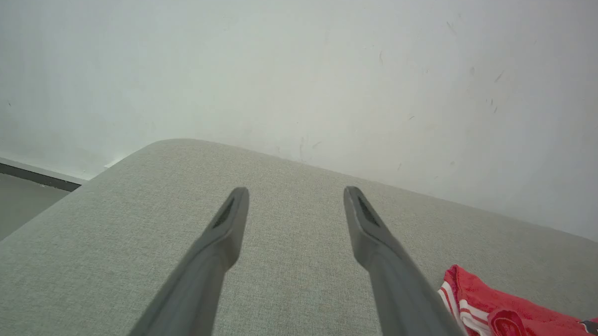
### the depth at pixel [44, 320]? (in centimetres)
18.9 cm

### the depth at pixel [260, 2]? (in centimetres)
48.7 cm

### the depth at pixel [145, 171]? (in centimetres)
37.6 cm

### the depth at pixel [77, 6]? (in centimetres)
52.5 cm

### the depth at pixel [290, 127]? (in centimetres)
62.4 cm

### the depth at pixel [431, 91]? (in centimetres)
53.6 cm

